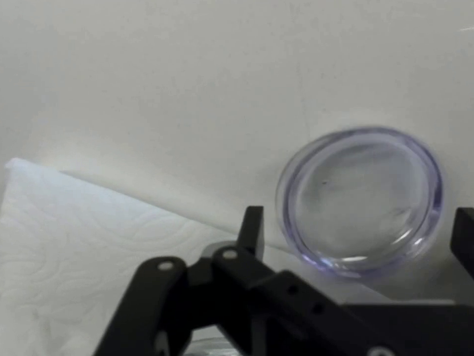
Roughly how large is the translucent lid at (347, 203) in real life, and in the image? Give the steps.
True size ~ 8.4 cm
Opposite edges: (281, 227), (439, 171)
Size in the image = sqrt((439 - 281)**2 + (227 - 171)**2) = 168 px
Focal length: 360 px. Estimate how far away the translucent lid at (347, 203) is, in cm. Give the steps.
Distance from the camera = focal length * true size / size in the image = 360 * 8.4 / 168 = 18.0 cm
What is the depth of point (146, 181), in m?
0.180
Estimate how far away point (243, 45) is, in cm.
16.0
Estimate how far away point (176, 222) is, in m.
0.178
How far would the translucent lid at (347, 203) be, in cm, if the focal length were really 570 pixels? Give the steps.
Distance from the camera = focal length * true size / size in the image = 570 * 8.4 / 168 = 28.5 cm
